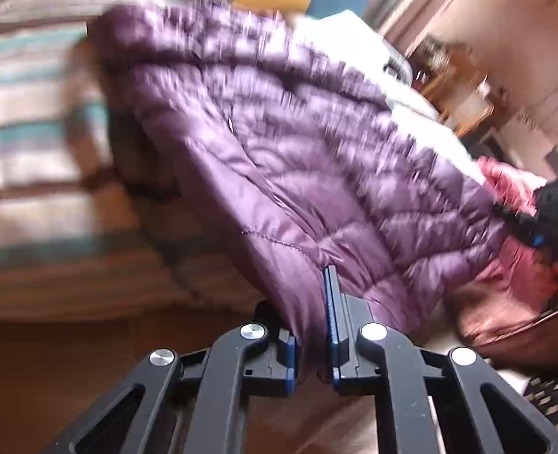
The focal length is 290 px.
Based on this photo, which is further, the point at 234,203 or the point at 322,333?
the point at 234,203

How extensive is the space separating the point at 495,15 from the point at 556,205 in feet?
8.48

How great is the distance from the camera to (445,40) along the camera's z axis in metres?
1.77

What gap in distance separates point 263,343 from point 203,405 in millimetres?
30

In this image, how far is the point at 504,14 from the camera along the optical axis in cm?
144.4

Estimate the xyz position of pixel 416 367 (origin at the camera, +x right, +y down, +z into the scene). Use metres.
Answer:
(0.035, 0.038, 0.065)

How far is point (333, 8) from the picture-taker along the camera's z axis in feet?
3.81

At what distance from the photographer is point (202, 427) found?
2.07 inches

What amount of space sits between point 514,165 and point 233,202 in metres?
2.88

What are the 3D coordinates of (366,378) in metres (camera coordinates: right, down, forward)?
(0.023, 0.042, 0.070)

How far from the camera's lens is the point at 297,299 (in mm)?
100

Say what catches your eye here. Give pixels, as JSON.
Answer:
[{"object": "purple quilted puffer jacket", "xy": [289, 151]}]

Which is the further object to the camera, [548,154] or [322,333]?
[548,154]

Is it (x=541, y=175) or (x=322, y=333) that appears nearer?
(x=322, y=333)

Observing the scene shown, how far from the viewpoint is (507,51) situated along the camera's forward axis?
1790mm

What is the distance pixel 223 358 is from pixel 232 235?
2.00 inches

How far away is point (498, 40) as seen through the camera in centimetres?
170.5

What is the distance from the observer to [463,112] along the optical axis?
4.744ft
